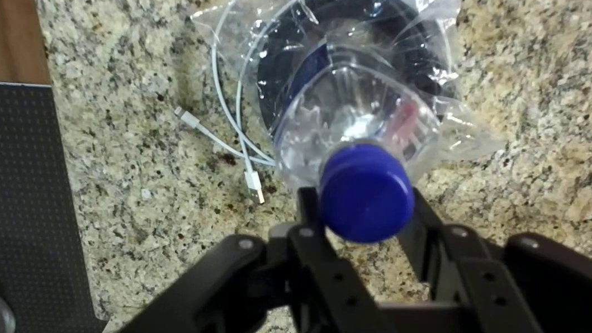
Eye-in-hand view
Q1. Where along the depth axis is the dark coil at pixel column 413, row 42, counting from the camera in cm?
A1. 25.6

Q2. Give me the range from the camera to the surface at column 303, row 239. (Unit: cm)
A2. 12.3

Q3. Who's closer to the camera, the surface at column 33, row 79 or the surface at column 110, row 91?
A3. surface at column 110, row 91

